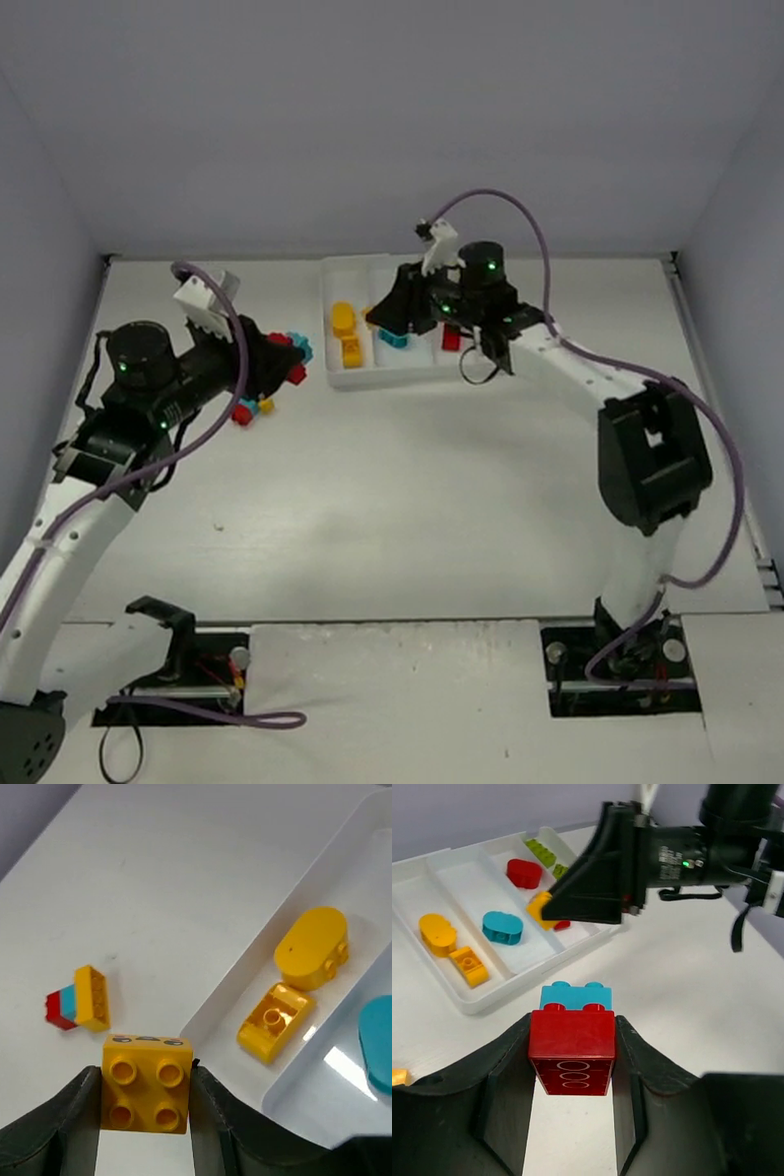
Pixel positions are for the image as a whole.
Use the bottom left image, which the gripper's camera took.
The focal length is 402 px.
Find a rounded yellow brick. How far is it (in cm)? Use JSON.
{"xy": [312, 947], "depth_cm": 30.3}
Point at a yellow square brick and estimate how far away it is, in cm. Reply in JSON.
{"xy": [145, 1083], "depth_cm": 13.8}
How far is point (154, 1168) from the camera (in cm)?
33.7
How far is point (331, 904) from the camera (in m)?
0.340
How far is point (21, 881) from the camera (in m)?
0.582
